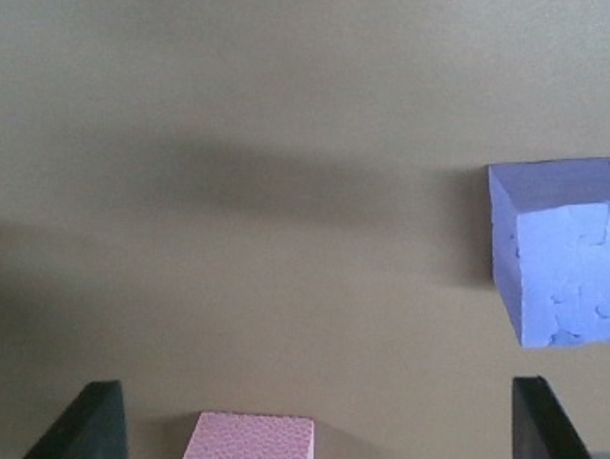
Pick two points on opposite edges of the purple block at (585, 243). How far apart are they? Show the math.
Physical span ≈ 7.8 cm
Endpoints: (580, 159), (591, 341)
Apparent span = sqrt((591 - 580)^2 + (341 - 159)^2) = 182 px
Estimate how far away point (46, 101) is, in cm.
30.5
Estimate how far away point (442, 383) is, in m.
0.334
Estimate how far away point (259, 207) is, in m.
0.314
